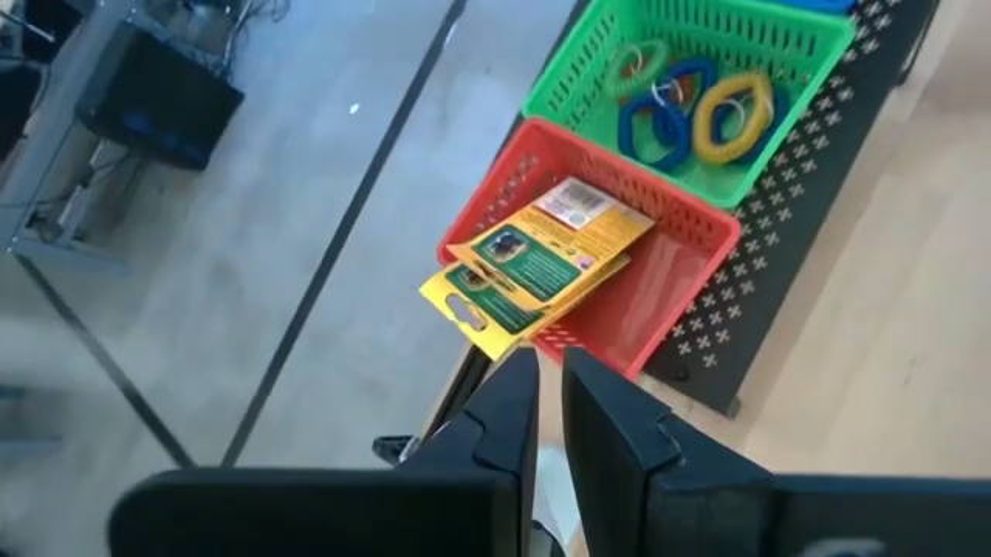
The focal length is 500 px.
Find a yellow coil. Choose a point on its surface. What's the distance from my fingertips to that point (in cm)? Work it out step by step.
Where the fingertips would meet: at (546, 371), depth ~ 11.0 cm
Yellow coil: at (717, 153), depth ~ 30.6 cm
Forward = object depth - fingertip depth = 30.6 - 11.0 = 19.6 cm
Right of the fingertips ~ 12.3 cm
Down from the fingertips ~ -9.9 cm
Total distance = sqrt(forward**2 + right**2 + down**2) = sqrt(19.6**2 + 12.3**2 + (-9.9)**2) = 25.2 cm
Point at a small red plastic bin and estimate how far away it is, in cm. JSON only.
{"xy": [621, 322], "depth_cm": 32.1}
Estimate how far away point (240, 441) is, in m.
1.85
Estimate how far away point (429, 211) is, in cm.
171.8
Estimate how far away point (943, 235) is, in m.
0.38
